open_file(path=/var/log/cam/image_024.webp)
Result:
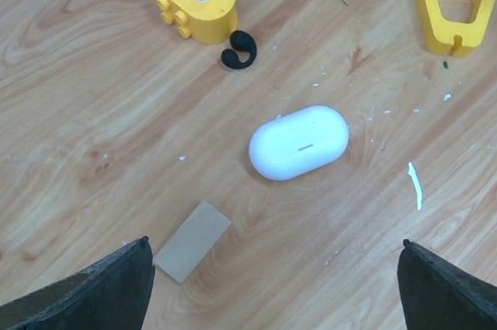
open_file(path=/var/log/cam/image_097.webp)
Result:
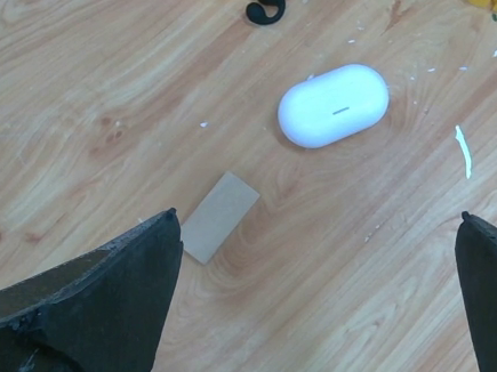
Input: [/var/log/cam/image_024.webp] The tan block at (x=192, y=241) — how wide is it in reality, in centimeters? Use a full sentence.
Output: Edge to edge, the tan block at (x=192, y=241) spans 2.4 cm.
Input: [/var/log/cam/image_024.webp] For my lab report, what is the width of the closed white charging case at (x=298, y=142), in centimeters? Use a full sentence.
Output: The closed white charging case at (x=298, y=142) is roughly 3.9 cm across.
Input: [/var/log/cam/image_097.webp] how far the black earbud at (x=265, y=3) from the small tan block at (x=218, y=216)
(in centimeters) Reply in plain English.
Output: Straight-line distance, the black earbud at (x=265, y=3) to the small tan block at (x=218, y=216): 13.6 cm.
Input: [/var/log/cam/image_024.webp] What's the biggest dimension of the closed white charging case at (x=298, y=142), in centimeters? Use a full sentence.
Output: Along its longest axis, the closed white charging case at (x=298, y=142) measures 6.7 cm.
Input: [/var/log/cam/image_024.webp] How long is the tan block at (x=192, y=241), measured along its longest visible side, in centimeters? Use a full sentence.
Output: The longest side of the tan block at (x=192, y=241) is approximately 5.0 cm.
